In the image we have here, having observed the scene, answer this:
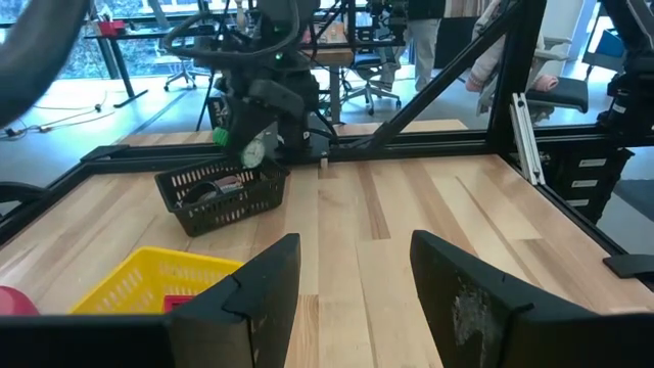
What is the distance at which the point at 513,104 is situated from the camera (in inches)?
20.75

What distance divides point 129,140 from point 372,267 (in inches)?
23.58

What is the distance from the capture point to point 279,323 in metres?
0.077

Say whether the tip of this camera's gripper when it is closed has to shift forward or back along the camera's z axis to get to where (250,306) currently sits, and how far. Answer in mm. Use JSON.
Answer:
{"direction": "back", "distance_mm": 49}

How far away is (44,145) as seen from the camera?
2886 millimetres

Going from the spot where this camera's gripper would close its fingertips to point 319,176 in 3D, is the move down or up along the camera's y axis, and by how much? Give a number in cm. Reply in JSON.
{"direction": "up", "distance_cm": 3.7}

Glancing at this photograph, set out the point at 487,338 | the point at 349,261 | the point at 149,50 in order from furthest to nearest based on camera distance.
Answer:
the point at 149,50
the point at 349,261
the point at 487,338

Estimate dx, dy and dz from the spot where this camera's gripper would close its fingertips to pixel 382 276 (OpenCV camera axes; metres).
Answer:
(0.046, 0.075, 0.237)

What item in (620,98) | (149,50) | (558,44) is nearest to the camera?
(620,98)

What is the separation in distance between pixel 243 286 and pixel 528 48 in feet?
1.896

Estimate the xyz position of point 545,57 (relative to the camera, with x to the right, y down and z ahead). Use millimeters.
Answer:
(1242, -744, 1883)

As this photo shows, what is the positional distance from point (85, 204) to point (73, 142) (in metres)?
3.107

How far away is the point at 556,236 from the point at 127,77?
4793mm

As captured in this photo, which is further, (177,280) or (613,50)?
(613,50)

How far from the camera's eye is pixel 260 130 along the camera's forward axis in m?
0.421

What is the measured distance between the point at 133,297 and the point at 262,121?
0.236 meters

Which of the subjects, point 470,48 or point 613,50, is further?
point 613,50

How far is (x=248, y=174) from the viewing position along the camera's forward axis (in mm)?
522

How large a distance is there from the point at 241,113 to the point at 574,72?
4135 mm

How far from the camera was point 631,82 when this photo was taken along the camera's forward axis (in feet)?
1.818

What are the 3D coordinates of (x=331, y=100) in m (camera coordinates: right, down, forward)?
(0.013, -0.497, 1.906)

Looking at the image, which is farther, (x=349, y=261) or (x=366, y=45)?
(x=366, y=45)

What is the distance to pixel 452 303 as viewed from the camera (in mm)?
78

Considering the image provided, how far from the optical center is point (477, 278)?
7.1 centimetres

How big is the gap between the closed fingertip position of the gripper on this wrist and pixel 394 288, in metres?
0.244

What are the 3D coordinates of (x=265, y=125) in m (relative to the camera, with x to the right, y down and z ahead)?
(-0.081, -0.078, 0.419)

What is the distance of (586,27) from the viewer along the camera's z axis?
3.319 metres
